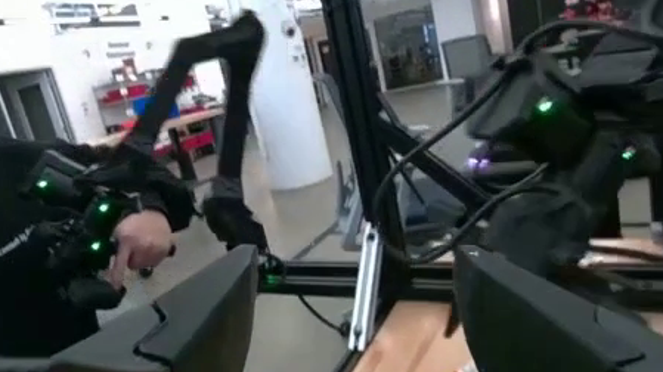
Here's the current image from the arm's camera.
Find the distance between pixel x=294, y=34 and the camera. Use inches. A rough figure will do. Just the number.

161

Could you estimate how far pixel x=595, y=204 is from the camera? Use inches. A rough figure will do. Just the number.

13

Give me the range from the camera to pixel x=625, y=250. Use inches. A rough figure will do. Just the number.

23

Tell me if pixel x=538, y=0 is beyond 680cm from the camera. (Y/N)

N.

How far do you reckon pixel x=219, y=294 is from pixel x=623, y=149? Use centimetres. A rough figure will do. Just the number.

36

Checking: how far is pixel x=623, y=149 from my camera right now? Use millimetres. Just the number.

349

